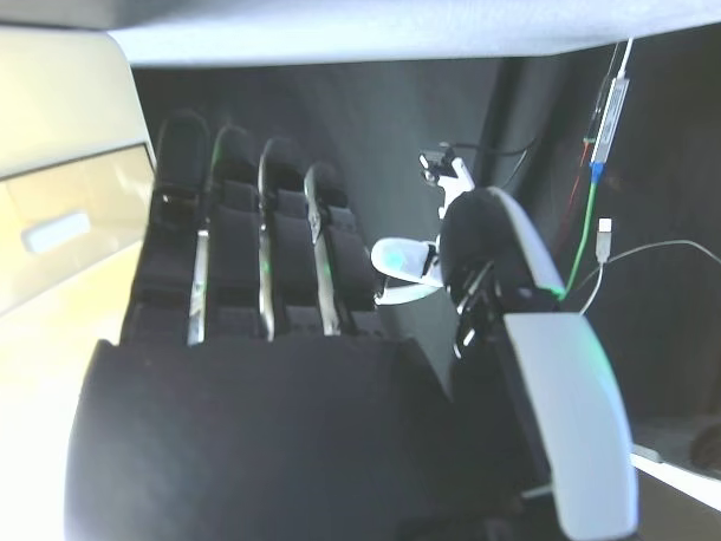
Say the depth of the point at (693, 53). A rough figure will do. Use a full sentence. The range from the camera to the point at (693, 53) is 70 cm.
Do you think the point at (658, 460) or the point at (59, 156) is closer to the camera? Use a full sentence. Out of the point at (658, 460) and the point at (59, 156), closest to the camera is the point at (59, 156).
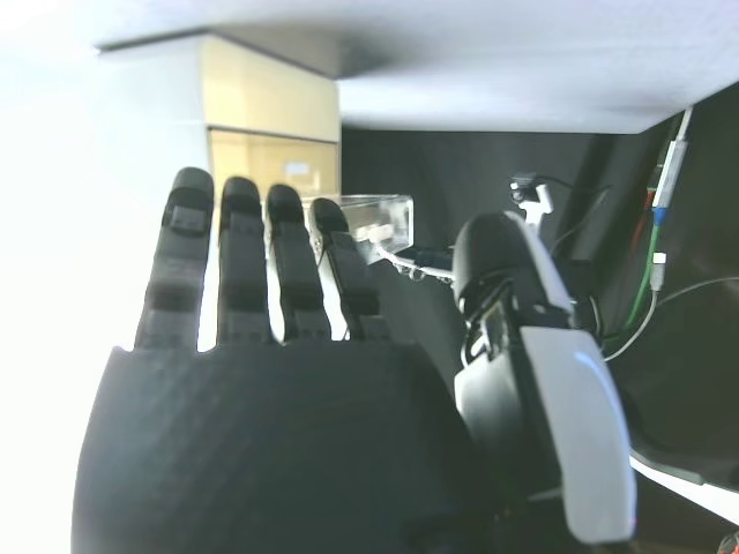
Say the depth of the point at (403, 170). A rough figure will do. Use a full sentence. The range from the camera to the point at (403, 170) is 104 cm.
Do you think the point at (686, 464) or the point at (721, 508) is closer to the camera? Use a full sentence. Out of the point at (686, 464) and the point at (721, 508), closest to the camera is the point at (721, 508).
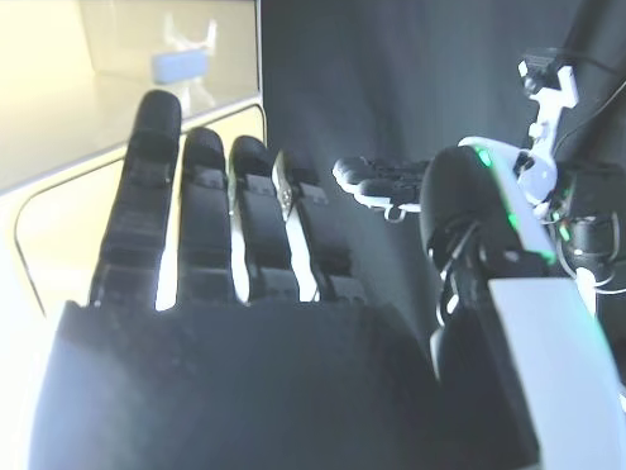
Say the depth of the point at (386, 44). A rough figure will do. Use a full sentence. The range from the camera to the point at (386, 44) is 84 cm.
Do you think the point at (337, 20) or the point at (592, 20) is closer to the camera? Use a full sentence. Out of the point at (337, 20) and the point at (592, 20), closest to the camera is the point at (592, 20).
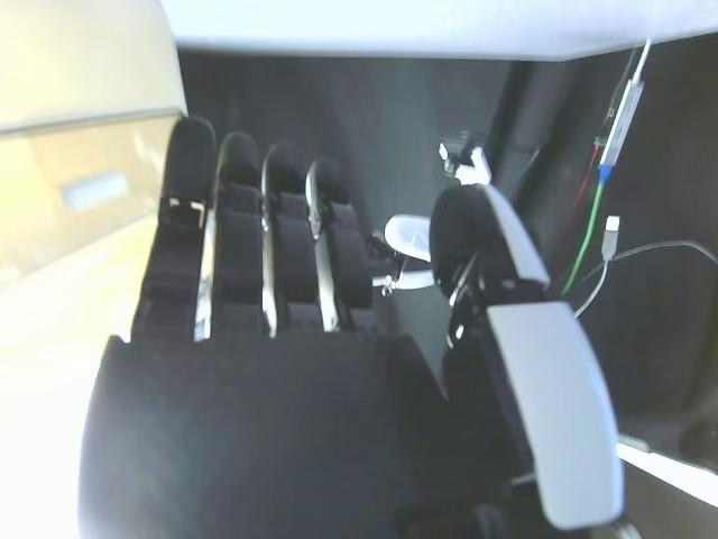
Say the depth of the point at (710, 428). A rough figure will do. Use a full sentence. The range from the camera to the point at (710, 428) is 41 cm.
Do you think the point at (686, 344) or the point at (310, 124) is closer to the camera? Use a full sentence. Out of the point at (686, 344) and the point at (310, 124), closest to the camera is the point at (310, 124).
